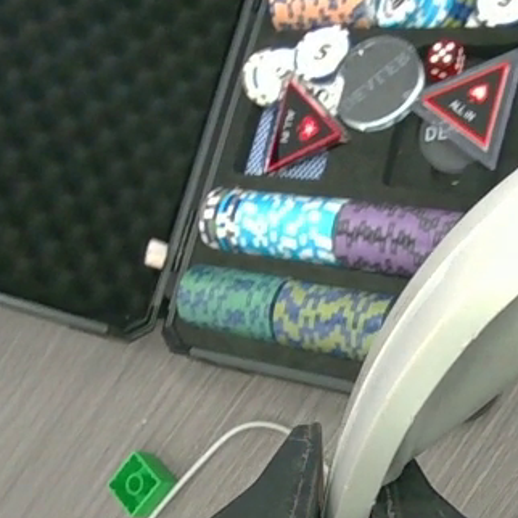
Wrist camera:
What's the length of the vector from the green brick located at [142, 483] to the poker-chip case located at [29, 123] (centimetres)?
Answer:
24 centimetres
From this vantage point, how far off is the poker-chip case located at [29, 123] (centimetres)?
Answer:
43 centimetres
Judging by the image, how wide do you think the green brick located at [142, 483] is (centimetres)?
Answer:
4 centimetres
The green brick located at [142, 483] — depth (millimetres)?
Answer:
457 millimetres
